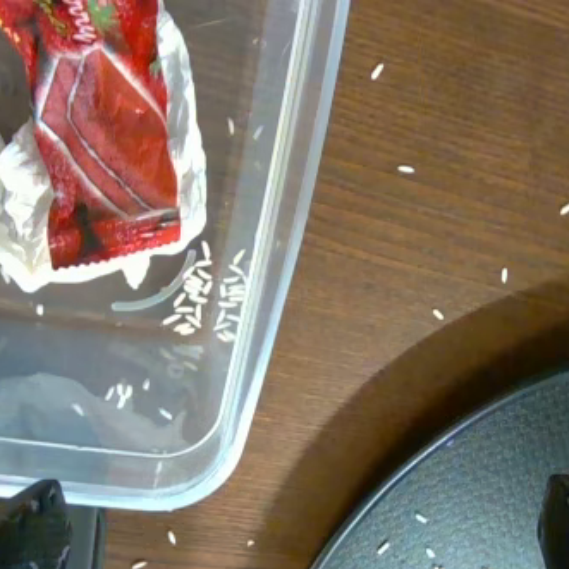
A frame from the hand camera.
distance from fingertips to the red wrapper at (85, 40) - 158 mm
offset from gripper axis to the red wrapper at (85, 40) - left: 69 mm, then up: 72 mm
